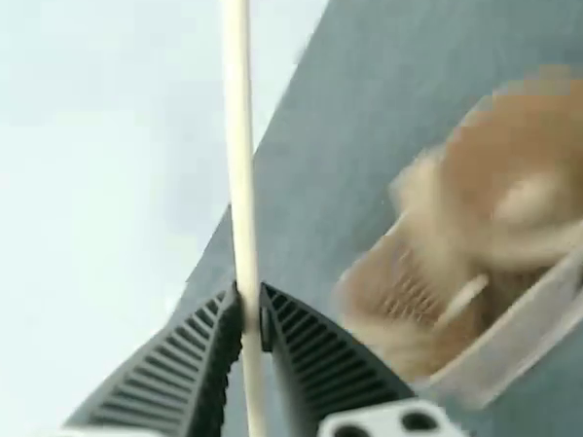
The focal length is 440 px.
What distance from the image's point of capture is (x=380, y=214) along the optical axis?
40.8 centimetres

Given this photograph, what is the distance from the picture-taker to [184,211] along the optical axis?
510 mm

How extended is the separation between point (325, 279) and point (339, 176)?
0.107 meters

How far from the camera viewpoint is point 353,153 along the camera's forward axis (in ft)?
1.464

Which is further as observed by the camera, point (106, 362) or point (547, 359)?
point (106, 362)

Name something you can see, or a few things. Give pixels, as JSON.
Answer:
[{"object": "single wooden chopstick", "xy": [236, 161]}, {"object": "basket", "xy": [505, 346]}]

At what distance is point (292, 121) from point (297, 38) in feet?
0.429

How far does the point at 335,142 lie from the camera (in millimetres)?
460

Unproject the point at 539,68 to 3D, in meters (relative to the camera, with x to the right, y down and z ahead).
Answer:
(0.230, -0.139, 0.416)

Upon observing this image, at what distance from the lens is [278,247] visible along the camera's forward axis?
43.0 cm

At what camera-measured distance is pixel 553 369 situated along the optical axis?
12.39 inches

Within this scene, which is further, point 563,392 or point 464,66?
point 464,66

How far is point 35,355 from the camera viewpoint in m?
0.502

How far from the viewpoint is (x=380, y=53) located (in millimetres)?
491

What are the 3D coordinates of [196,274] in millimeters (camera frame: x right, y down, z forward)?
(-101, 60, 466)

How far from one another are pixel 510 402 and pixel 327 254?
0.587ft

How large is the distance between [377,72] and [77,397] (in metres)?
0.471
